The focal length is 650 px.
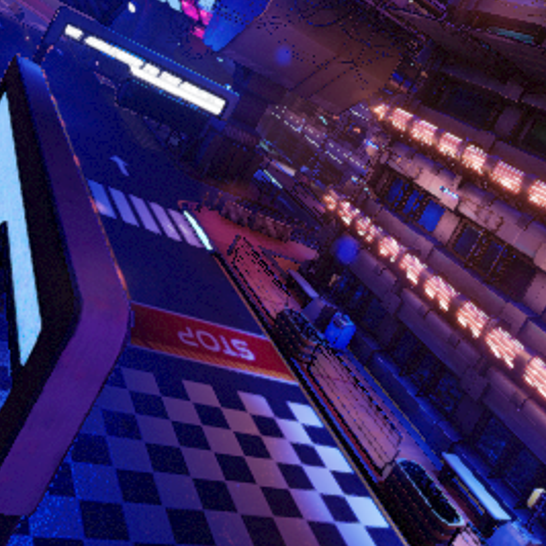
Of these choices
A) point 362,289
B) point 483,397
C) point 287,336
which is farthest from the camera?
point 362,289

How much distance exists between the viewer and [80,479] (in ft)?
45.5

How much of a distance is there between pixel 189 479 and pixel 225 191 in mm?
28211

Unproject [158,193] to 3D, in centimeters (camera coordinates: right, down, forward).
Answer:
(-580, -440, 3390)

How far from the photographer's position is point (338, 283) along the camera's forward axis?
27323mm

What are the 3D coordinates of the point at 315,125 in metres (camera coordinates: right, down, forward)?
(4.62, -15.77, 66.58)

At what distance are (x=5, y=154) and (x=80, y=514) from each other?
9121mm

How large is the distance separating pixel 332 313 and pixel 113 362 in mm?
24645

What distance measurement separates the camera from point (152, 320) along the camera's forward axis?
21.2 m

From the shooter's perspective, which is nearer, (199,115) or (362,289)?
(199,115)

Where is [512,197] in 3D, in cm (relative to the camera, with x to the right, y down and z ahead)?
(849, -280, 2256)

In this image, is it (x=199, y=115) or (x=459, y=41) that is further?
(x=459, y=41)

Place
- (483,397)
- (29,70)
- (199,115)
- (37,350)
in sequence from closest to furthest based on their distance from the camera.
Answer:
(37,350) < (29,70) < (199,115) < (483,397)

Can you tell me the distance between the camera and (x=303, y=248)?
38284mm

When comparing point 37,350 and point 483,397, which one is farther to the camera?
point 483,397

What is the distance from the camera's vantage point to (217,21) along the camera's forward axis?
40583 mm

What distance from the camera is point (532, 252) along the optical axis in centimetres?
2131

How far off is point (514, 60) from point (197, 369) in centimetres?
1448

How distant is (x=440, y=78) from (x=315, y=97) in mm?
16478

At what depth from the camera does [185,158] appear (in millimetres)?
43095

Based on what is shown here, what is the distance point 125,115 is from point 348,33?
64.1 ft

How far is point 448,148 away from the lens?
2429cm

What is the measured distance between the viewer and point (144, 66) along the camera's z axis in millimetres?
16708
